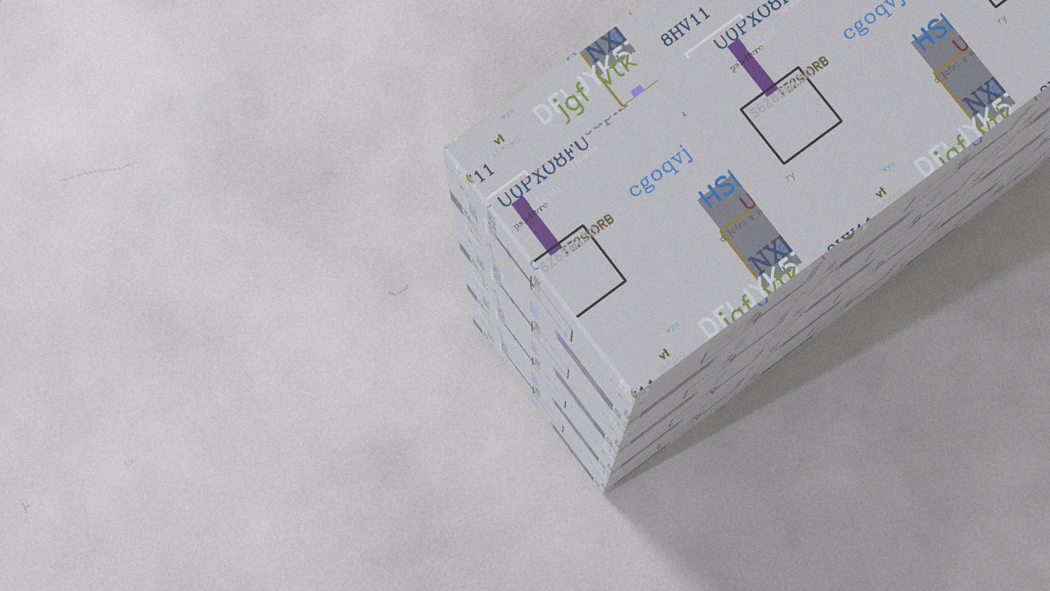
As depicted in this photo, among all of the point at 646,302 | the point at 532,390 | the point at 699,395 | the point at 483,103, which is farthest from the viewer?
the point at 483,103

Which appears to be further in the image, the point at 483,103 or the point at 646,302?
the point at 483,103

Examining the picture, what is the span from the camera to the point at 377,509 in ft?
1.91

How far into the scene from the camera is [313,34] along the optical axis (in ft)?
1.99

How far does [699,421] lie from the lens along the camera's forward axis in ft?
1.90

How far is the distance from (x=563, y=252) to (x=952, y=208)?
5.87 inches

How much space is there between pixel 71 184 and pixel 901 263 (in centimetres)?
23.3

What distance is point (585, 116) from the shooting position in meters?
0.40

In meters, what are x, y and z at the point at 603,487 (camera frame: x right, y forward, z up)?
(0.021, 0.562, -0.051)

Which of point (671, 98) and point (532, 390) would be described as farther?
point (532, 390)

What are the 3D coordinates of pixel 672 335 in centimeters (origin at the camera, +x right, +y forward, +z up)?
(2.7, 38.7, -0.7)

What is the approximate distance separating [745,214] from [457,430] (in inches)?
8.21

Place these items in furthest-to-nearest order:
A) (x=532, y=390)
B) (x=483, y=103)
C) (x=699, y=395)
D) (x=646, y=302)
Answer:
1. (x=483, y=103)
2. (x=532, y=390)
3. (x=699, y=395)
4. (x=646, y=302)

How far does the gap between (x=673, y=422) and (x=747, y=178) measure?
12.9 centimetres

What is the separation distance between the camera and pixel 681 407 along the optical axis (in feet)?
1.59

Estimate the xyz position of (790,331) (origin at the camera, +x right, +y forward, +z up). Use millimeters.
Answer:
(64, 504, -9)

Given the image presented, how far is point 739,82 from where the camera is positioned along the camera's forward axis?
39.6cm

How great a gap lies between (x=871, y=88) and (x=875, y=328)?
202 millimetres

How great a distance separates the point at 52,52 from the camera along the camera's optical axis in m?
0.60

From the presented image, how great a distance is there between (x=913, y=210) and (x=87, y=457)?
26.0cm

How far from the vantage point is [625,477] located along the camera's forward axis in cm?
57.7

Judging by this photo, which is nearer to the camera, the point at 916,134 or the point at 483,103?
the point at 916,134

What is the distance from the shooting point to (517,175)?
0.39 meters
